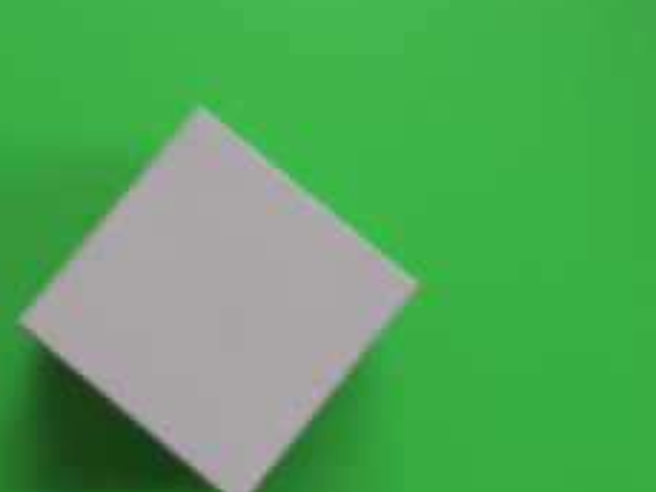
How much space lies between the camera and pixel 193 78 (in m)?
0.24

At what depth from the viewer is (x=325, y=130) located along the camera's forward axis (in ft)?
0.80

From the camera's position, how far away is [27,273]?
236mm

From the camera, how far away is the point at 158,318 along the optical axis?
197 mm

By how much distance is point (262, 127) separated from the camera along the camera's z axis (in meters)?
0.24

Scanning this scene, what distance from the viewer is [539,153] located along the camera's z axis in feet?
0.82

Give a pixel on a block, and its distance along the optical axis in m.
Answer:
[219, 307], 0.198 m
